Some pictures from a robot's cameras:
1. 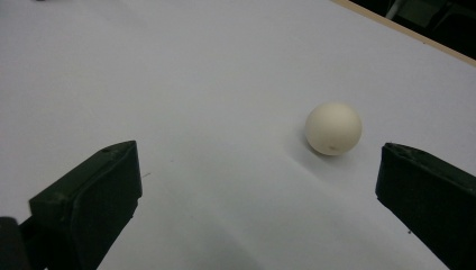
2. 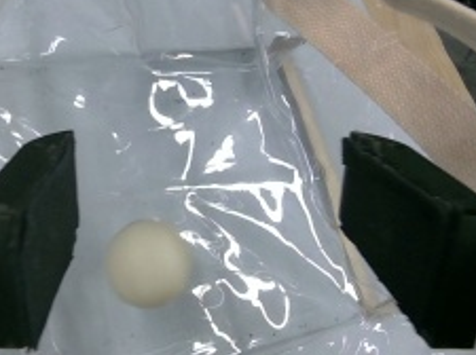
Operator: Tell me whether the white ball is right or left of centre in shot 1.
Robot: Right.
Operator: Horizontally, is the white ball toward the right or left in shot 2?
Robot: Left.
